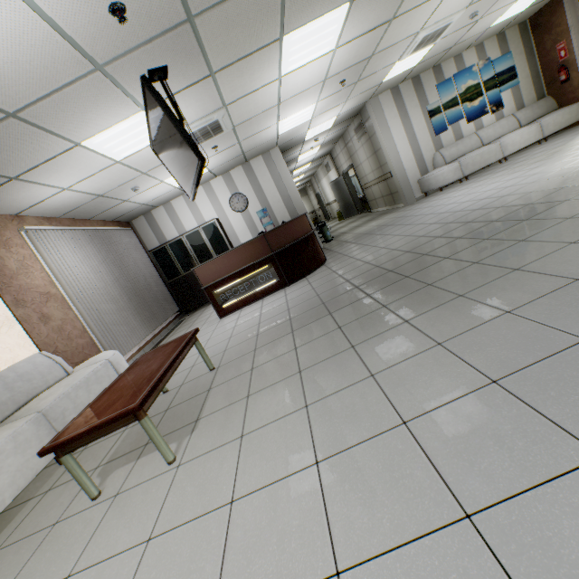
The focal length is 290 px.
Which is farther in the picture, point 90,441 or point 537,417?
point 90,441

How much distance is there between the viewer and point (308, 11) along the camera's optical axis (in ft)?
11.4

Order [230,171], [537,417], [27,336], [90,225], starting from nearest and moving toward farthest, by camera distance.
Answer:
1. [537,417]
2. [27,336]
3. [90,225]
4. [230,171]

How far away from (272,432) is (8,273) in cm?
488

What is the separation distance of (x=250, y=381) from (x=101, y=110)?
357cm

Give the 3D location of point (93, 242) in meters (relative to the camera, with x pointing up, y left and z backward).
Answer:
(1.03, 4.33, -6.39)

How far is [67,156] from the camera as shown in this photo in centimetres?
399

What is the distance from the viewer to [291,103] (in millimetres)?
5965

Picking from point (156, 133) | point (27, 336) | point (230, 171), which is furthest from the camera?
point (230, 171)

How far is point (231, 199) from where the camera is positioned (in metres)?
8.78

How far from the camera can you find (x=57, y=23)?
2229 millimetres

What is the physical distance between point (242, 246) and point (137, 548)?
482cm

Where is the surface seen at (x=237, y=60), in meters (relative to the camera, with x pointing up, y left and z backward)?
(2.97, 0.67, -3.75)

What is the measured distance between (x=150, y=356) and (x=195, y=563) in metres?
2.23

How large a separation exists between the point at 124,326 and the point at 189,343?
3880 mm

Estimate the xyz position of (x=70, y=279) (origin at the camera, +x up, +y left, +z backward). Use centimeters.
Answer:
(19, 399, -527)

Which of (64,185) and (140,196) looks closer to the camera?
(64,185)

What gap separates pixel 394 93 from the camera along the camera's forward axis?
8.49 meters

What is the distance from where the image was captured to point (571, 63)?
7.81 metres

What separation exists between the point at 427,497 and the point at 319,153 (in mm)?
13796

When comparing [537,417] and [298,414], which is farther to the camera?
[298,414]

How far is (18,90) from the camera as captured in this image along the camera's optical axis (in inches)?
104

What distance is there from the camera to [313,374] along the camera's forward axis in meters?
2.36
